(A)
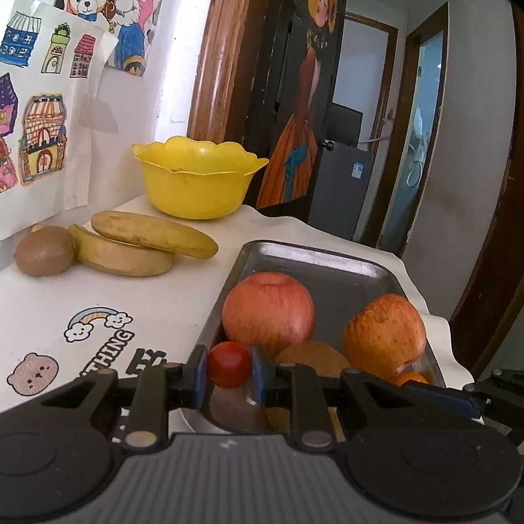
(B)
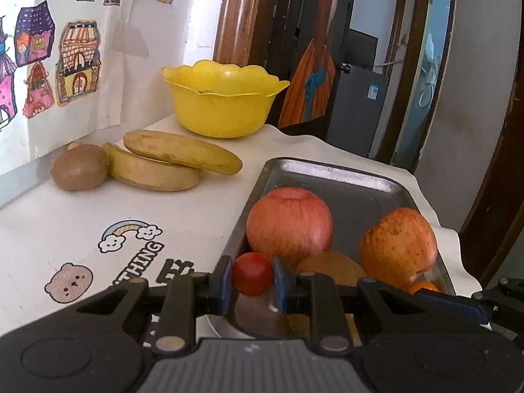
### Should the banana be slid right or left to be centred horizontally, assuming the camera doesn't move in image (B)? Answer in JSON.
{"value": "right"}

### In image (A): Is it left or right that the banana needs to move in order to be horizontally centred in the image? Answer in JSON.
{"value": "right"}

